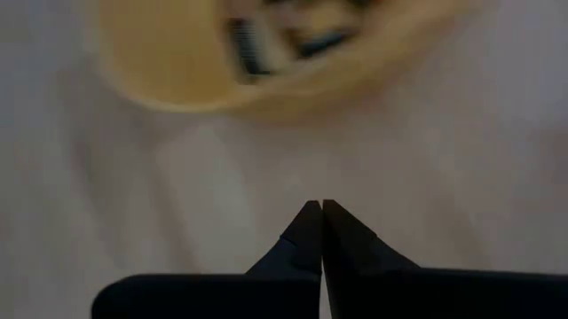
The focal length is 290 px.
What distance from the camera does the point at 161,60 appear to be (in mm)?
173

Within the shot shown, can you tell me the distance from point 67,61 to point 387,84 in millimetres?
203

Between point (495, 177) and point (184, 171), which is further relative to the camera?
point (184, 171)

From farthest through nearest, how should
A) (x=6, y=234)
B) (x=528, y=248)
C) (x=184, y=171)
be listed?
(x=6, y=234) → (x=184, y=171) → (x=528, y=248)

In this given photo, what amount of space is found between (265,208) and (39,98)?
6.78 inches

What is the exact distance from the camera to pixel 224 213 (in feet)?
0.523

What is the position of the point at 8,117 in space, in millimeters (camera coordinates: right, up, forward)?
(-189, 30, 195)

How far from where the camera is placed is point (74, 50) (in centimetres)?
18.9

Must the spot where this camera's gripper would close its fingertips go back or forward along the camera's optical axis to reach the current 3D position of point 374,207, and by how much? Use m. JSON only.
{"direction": "forward", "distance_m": 0.035}

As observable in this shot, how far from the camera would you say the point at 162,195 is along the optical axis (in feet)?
0.551

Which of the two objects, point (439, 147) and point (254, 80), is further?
point (254, 80)

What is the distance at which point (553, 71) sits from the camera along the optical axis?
0.134 meters

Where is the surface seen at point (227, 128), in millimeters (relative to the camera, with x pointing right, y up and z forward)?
(-33, 18, 163)

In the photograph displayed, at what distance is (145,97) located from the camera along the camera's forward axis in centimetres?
17.2

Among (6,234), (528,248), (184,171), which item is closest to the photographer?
(528,248)

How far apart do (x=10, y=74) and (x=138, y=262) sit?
16.1 cm

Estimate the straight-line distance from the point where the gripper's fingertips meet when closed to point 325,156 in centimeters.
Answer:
4.8

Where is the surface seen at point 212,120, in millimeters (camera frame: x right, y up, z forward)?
(-42, 24, 166)

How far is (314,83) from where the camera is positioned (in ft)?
0.506

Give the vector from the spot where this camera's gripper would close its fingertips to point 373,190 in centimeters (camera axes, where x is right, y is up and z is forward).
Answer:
(3.3, 0.4, 3.6)

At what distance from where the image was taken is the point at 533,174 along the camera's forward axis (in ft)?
0.433

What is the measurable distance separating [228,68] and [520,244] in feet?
0.562

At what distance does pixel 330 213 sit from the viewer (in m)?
0.090

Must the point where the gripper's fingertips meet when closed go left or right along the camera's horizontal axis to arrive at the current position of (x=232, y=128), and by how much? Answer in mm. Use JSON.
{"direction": "left", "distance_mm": 40}

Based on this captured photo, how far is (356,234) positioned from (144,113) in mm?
152

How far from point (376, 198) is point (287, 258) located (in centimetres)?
9.3

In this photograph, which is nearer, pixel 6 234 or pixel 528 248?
pixel 528 248
